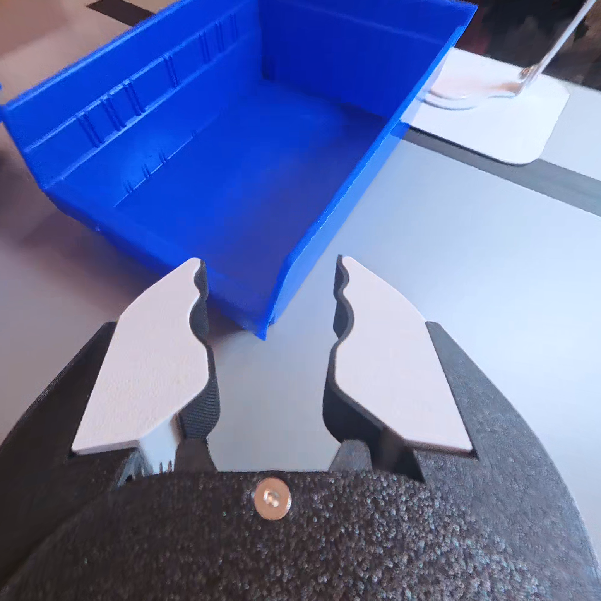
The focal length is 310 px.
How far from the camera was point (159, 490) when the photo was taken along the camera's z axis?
0.051 m

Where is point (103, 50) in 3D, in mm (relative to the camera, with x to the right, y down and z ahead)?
(-144, -182, 199)

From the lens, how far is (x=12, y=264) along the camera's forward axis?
237 millimetres

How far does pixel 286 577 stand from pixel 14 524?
0.145ft

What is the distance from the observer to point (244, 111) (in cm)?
32.9

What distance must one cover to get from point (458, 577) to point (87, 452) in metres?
0.064

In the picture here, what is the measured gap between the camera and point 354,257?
26.1 cm

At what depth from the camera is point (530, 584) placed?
0.047 m

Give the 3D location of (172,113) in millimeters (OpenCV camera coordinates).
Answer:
(-124, -179, 272)

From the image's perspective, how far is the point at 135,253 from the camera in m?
0.208

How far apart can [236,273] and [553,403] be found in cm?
23.2

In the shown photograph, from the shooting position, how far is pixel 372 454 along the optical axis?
2.83 inches

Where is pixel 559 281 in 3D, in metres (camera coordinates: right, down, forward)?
(0.196, -0.018, 0.262)

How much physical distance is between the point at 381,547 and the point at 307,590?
12mm

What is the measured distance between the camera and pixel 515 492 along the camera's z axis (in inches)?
2.37

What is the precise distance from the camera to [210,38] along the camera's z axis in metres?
0.269

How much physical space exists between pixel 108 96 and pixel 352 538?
0.980 ft

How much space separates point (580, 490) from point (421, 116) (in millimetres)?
334
